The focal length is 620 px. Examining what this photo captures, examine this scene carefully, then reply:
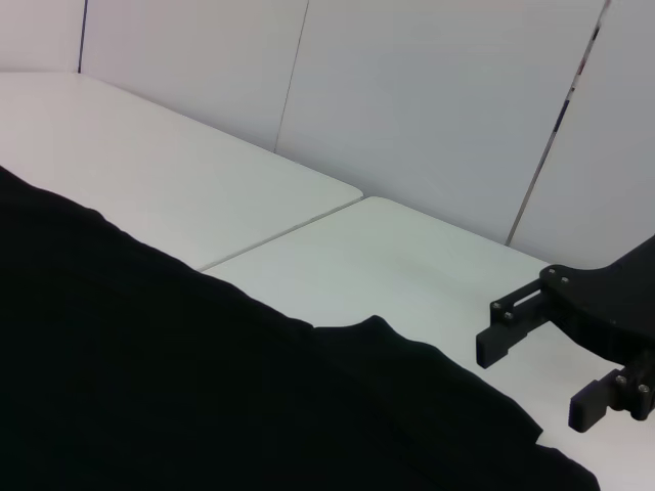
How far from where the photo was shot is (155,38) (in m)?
0.99

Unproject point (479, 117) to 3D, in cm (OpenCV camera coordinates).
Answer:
(20.7, -17.2, 81.5)

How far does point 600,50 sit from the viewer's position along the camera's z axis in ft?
2.40

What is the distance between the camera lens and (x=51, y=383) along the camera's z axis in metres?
0.37

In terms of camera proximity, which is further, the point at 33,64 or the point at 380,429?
the point at 33,64

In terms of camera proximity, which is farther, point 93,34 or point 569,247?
point 93,34

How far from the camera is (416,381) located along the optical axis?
456mm

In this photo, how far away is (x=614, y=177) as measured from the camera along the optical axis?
0.76m

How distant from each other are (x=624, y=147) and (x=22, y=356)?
0.68 metres

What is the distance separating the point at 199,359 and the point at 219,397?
0.04 meters

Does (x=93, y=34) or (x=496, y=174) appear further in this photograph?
(x=93, y=34)

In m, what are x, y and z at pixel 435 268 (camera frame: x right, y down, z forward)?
(0.129, 0.022, 0.696)

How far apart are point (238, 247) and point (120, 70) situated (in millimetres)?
574

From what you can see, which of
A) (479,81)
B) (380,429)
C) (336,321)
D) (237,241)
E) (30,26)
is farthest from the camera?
(30,26)

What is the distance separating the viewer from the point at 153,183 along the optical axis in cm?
71.3

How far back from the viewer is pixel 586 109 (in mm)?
756

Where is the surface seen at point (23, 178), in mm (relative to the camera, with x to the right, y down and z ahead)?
(-299, -71, 635)

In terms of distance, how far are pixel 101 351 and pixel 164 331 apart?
4.7 cm

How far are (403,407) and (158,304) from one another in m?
0.20

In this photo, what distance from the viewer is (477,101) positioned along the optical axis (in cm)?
81.0

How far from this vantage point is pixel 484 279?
704 millimetres

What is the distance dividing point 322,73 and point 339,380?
0.57m

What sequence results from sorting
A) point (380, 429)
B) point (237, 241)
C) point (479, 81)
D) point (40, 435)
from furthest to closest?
point (479, 81), point (237, 241), point (380, 429), point (40, 435)
